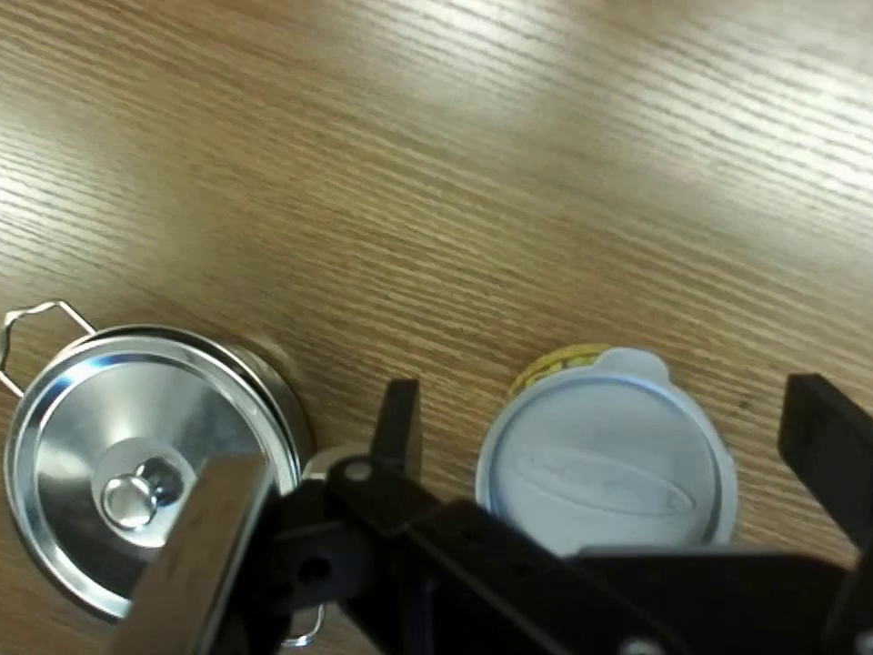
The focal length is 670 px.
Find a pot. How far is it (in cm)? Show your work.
Location: (137, 418)
Edge pixels: (9, 507), (225, 344)
Size in the image = √((225 - 9)² + (507 - 344)²) = 271 px
Actual size ≈ 9.0 cm
Depth = focal length × actual size / size in the image = 670 × 9.0 / 271 = 22.3 cm
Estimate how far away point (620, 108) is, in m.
0.229
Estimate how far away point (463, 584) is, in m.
0.081
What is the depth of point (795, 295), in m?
0.227
